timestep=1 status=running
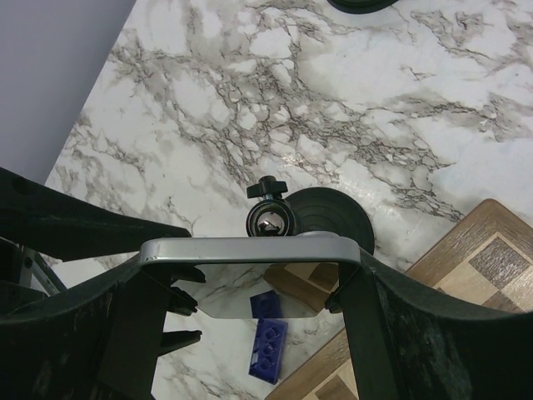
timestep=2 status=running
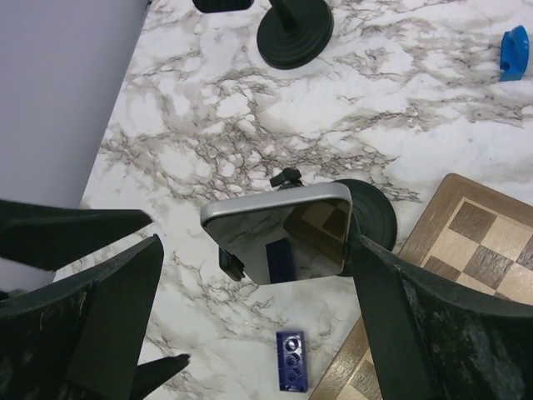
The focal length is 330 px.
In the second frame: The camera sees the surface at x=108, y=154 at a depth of 58.8 cm.
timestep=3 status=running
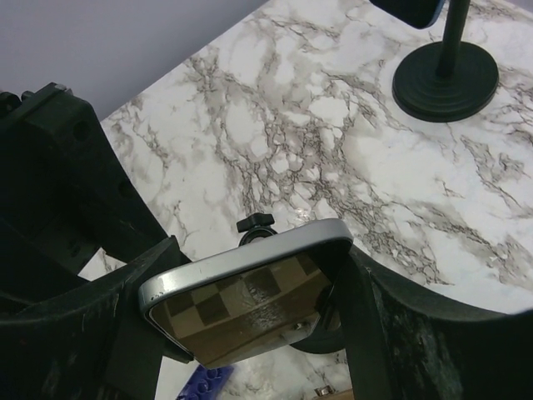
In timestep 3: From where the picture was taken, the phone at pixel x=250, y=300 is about 11.4 cm away.
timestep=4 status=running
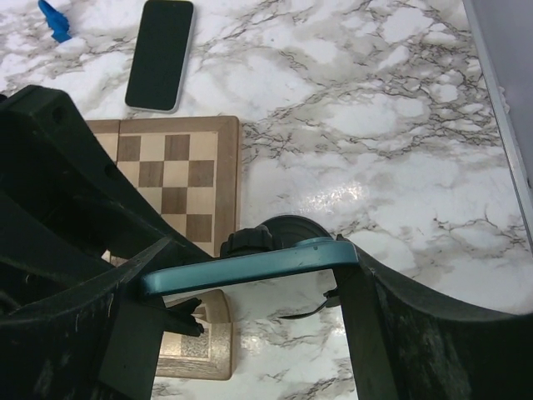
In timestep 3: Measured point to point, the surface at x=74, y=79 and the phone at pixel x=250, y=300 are 57.6 cm apart.
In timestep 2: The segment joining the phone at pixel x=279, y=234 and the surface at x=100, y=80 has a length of 60.0 cm.
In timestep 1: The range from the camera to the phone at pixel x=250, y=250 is 9.7 cm.
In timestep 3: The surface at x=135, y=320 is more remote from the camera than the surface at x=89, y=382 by 2.5 cm.
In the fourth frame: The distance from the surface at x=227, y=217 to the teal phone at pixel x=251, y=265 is 26.5 cm.
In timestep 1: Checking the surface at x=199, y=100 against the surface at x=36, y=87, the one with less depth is the surface at x=199, y=100.
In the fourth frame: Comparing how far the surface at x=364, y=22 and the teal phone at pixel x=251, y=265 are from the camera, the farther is the surface at x=364, y=22.
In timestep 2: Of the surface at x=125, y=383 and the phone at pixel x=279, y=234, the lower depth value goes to the surface at x=125, y=383.
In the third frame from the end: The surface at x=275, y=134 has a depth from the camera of 44.8 cm.
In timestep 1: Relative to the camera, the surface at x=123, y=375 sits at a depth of 9.6 cm.
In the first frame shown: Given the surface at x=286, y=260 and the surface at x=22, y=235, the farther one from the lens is the surface at x=22, y=235.
